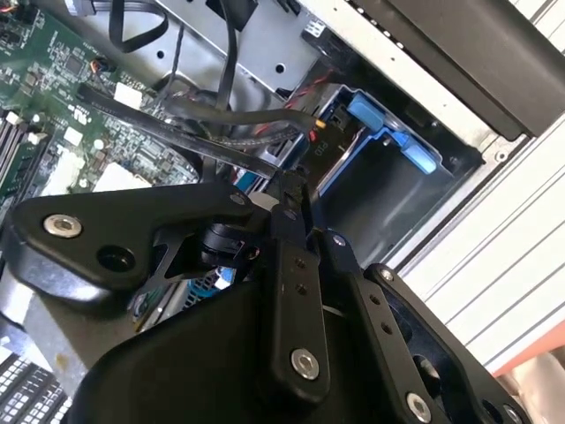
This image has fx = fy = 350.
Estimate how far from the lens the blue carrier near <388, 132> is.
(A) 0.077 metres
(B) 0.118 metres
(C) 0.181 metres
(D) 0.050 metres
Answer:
C
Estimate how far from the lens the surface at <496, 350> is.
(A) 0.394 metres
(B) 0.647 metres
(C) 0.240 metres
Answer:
A
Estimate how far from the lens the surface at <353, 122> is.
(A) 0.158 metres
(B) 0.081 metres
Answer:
A
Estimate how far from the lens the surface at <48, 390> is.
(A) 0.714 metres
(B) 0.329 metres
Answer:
B
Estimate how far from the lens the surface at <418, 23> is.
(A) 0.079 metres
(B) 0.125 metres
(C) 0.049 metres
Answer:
B
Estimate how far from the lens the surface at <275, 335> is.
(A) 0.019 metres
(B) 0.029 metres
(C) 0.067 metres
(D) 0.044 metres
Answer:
C
